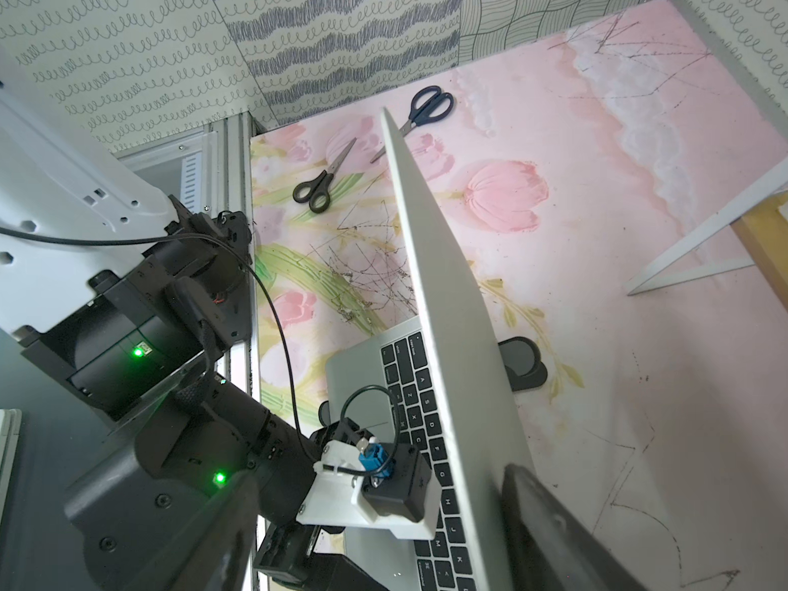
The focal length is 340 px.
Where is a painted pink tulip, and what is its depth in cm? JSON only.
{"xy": [507, 187], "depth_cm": 47.1}
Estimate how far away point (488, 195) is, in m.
0.473
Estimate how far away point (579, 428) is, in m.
0.357
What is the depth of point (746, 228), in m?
0.237
